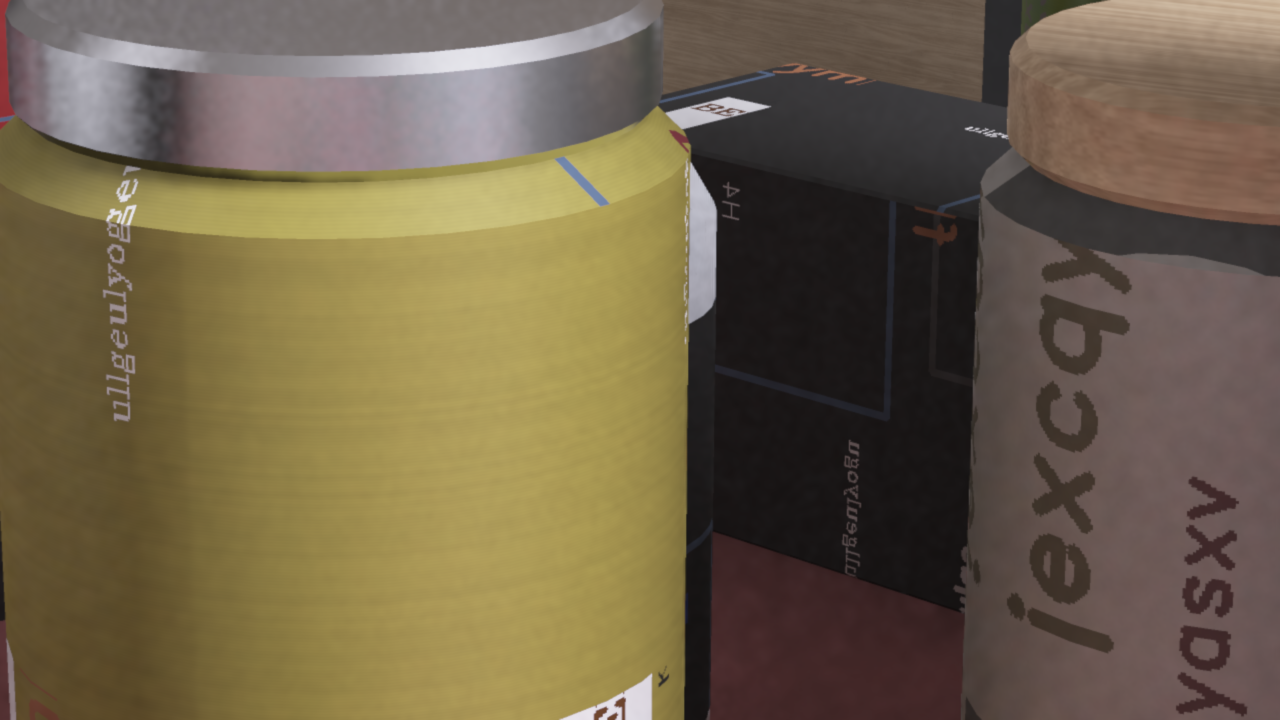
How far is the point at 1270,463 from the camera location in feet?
1.471

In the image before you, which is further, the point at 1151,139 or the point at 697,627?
the point at 697,627

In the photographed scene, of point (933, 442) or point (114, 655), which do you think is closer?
point (114, 655)

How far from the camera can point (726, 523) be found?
0.692 meters

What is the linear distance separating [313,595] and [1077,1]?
173 millimetres

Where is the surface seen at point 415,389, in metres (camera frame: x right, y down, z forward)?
(-0.026, 0.003, 0.418)

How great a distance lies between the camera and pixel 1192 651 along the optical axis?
1.504 ft

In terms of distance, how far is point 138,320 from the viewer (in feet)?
1.373

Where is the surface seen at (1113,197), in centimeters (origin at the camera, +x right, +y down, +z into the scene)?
(5.9, -2.0, 45.3)

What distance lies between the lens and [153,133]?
1.361 ft

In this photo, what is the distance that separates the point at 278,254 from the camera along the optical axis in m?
0.411

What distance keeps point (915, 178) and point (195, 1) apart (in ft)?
0.799

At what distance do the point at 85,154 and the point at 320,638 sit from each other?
0.063m

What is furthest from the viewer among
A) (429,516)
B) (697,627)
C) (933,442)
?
(933,442)

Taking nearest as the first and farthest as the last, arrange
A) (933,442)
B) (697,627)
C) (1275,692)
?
(1275,692)
(697,627)
(933,442)

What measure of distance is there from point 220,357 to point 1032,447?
0.369ft

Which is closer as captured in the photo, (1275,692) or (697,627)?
(1275,692)

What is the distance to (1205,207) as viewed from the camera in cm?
44.5

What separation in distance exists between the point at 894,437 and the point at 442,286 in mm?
253

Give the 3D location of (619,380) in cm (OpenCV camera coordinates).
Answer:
(-0.2, 0.2, 43.4)

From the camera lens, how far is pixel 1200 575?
455 millimetres

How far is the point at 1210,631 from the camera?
457mm

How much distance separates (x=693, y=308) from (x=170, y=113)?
146 millimetres
